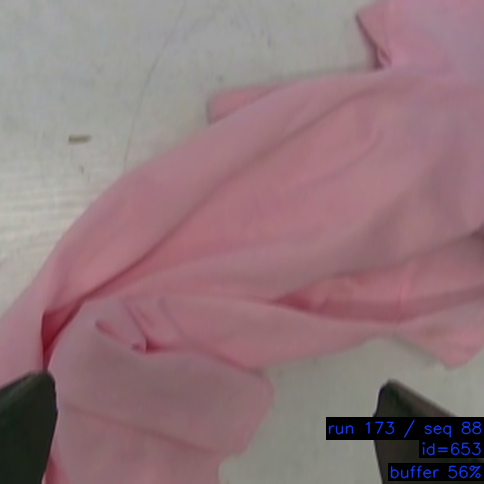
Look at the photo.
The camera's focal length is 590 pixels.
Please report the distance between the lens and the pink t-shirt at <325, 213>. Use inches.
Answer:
Estimated at 13.2 inches.
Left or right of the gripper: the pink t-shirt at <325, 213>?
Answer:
That's right.
